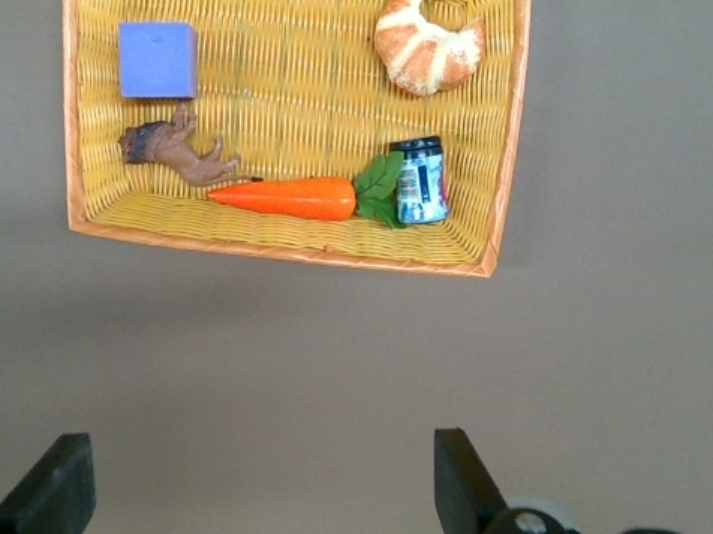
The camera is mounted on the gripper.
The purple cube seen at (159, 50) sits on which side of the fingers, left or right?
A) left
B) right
A
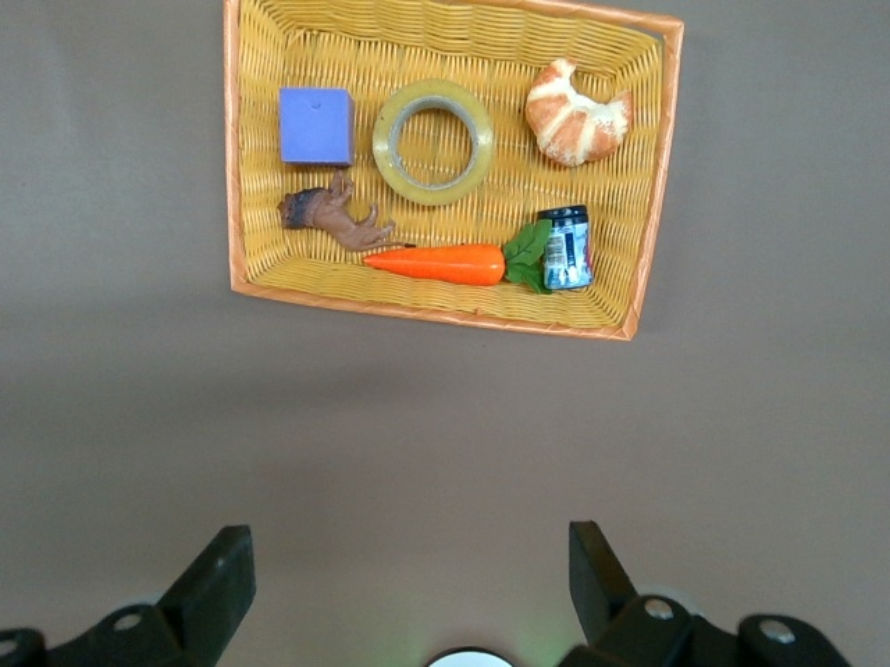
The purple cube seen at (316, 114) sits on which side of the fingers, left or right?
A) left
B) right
A
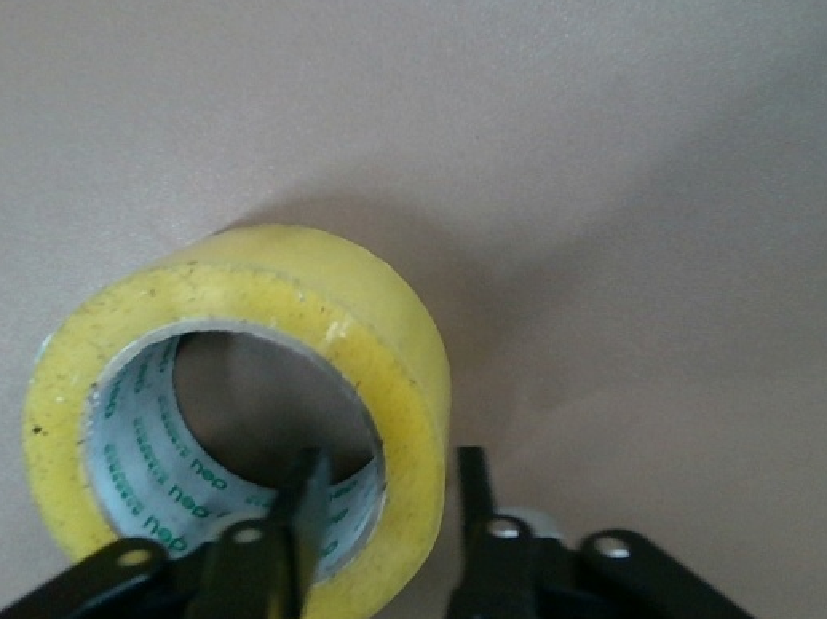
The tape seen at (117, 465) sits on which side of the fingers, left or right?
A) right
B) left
B
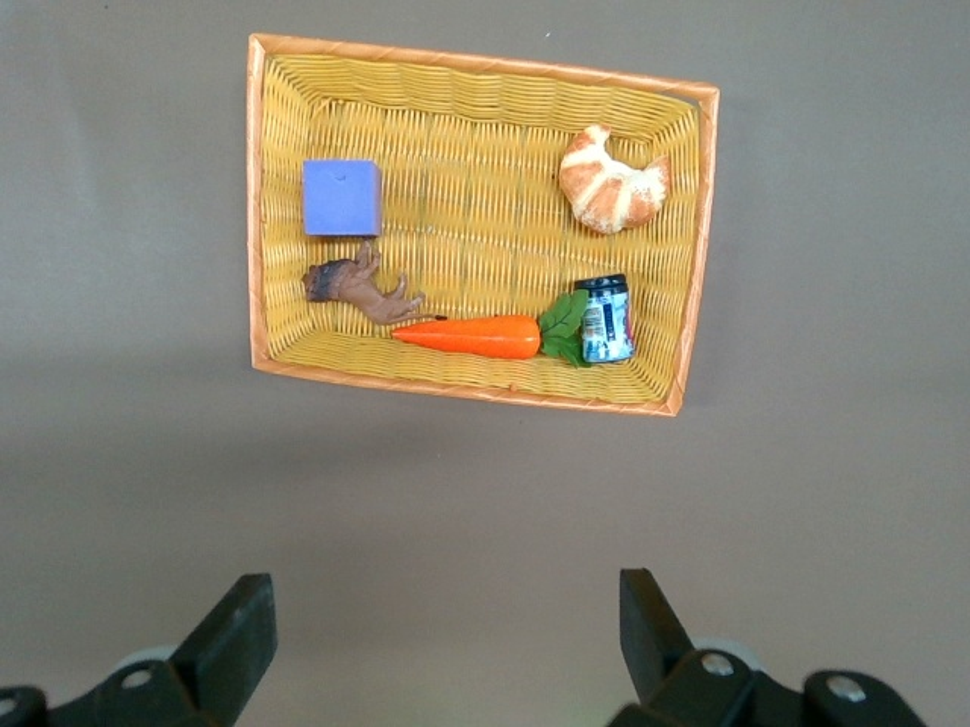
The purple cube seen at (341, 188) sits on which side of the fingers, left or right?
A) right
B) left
B
